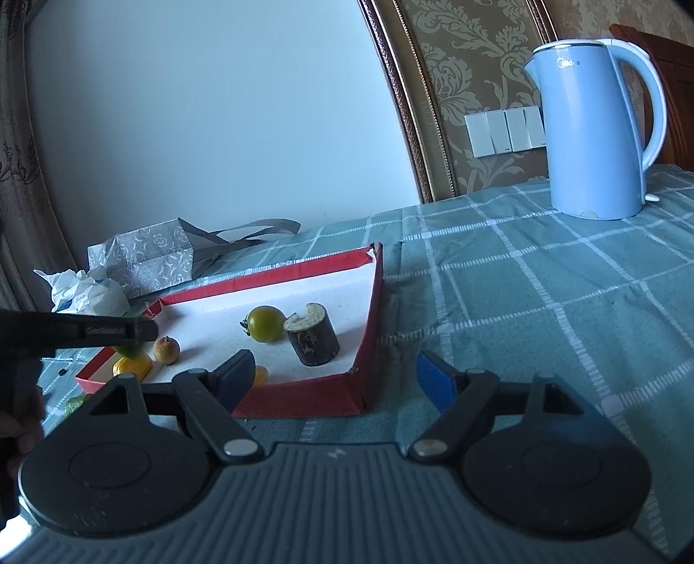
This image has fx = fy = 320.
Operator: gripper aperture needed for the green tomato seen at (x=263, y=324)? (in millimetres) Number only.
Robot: 35
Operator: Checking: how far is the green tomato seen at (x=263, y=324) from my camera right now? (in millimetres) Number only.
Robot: 278
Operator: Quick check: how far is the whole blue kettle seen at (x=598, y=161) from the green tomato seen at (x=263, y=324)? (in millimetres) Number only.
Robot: 428
